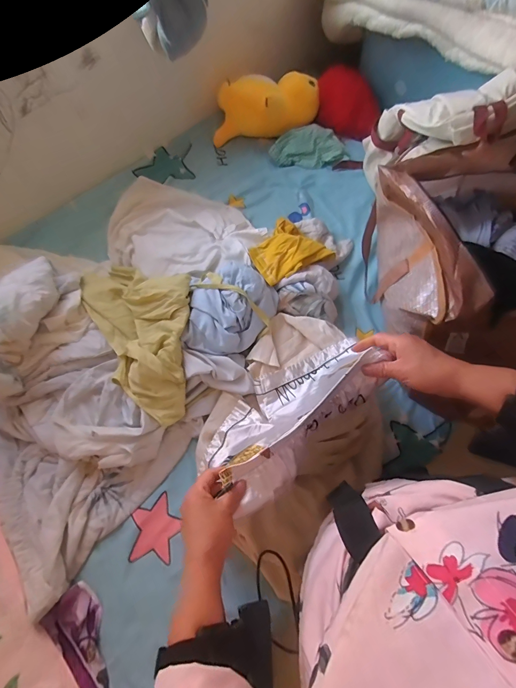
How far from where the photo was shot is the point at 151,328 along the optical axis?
0.80 metres

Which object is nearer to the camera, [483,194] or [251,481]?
[251,481]

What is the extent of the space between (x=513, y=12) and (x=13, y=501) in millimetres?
1574

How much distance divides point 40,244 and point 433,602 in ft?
4.08

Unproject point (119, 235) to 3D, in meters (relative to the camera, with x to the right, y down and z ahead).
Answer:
(-0.411, -0.324, 0.995)

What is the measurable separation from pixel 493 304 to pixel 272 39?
46.48 inches

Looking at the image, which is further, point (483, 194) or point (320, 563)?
point (483, 194)

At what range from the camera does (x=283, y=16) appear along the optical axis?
3.574ft

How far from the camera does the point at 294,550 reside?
0.66 m

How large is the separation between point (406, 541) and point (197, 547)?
0.22 m

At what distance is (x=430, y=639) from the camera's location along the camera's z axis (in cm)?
17.2

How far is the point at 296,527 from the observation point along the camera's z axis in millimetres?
676

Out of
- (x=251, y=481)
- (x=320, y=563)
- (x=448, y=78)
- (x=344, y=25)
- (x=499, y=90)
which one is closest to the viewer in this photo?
(x=320, y=563)

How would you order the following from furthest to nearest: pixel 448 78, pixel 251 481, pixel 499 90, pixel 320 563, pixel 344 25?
1. pixel 344 25
2. pixel 448 78
3. pixel 499 90
4. pixel 251 481
5. pixel 320 563

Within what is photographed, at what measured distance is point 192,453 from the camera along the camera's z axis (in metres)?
0.80

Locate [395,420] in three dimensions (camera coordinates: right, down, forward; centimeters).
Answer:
(32.0, 17.8, 77.9)

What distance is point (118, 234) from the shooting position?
1003 mm

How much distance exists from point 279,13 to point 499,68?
2.318 feet

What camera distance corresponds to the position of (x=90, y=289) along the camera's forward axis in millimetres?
868

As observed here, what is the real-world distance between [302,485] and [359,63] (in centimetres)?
139.4

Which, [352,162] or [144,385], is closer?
[144,385]

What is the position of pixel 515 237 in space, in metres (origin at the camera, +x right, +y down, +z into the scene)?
(0.540, -0.224, 0.700)

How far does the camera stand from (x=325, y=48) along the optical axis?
1.18m
